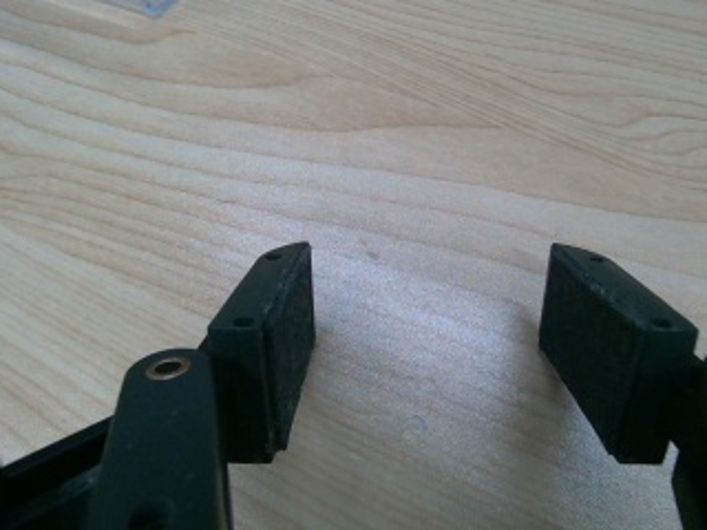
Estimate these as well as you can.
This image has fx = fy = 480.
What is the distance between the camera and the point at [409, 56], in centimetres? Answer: 15.4 centimetres.
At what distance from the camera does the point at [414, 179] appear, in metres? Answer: 0.129 metres.
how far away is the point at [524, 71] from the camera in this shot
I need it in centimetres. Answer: 14.8 centimetres.
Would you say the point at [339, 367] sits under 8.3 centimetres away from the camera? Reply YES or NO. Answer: NO.
